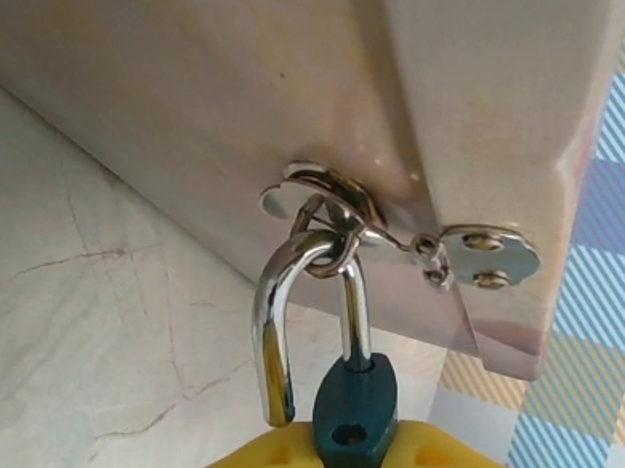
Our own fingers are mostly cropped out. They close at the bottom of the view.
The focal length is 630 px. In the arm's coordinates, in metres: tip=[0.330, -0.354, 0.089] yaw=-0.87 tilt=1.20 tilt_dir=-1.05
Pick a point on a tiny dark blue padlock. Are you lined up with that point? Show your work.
Tiny dark blue padlock: at (356, 401)
Spot straight below the gripper: (10, 344)
Offset right in the image ~ 0.003 m
Offset up in the image ~ 0.011 m (as if seen from straight overhead; perspective puts the point's pixel below the landing spot)
Image right, in the arm's axes = (cos(yaw), sin(yaw)) = (cos(-0.87), sin(-0.87)) = (0.645, -0.764)
Image up, in the arm's axes = (-sin(yaw), cos(yaw)) = (0.764, 0.645)
Move = offset right * image right + offset up * image up = 0.003 * (0.645, -0.764) + 0.011 * (0.764, 0.645) = (0.010, 0.005) m
Goal = tip + move = (0.330, -0.354) + (0.010, 0.005) = (0.340, -0.349) m
Length of the move = sqrt(0.010**2 + 0.005**2) = 0.011 m
Lined up (within 0.02 m)? 0.011 < 0.02, so yes
